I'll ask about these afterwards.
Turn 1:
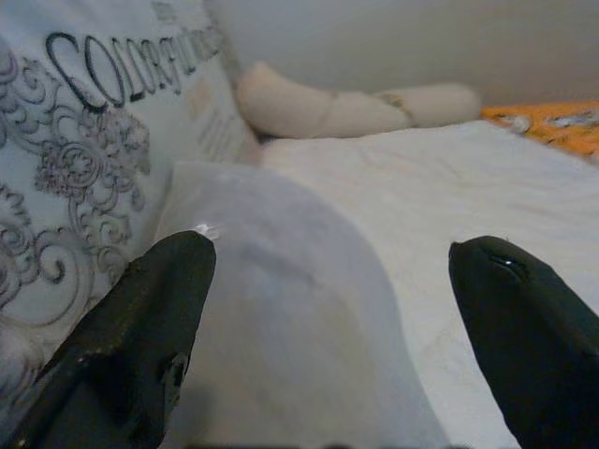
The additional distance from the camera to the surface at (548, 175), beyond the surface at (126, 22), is 398 millimeters.
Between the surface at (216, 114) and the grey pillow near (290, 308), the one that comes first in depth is the grey pillow near (290, 308).
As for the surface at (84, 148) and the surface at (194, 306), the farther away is the surface at (84, 148).
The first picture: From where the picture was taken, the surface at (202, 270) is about 98 millimeters away.
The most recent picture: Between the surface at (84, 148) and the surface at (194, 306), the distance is 213 millimeters.
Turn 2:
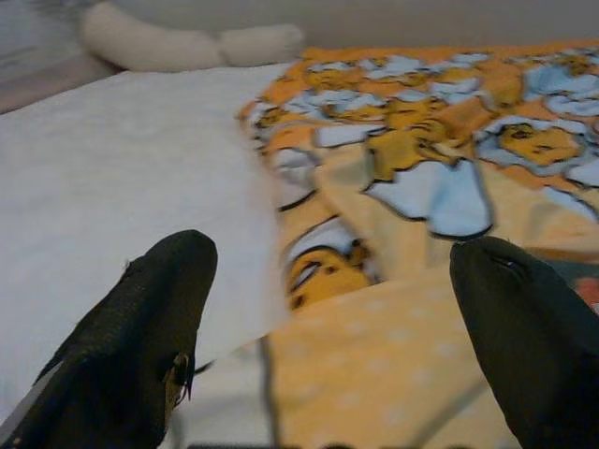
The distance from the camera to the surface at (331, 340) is 259 millimeters.
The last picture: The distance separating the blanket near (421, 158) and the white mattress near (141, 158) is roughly 492 millimeters.
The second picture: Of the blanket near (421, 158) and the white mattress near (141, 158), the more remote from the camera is the white mattress.
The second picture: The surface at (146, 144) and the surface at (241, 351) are 577 millimeters apart.
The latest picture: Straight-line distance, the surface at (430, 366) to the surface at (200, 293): 182 millimeters.
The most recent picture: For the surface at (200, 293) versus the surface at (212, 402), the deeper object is the surface at (212, 402).
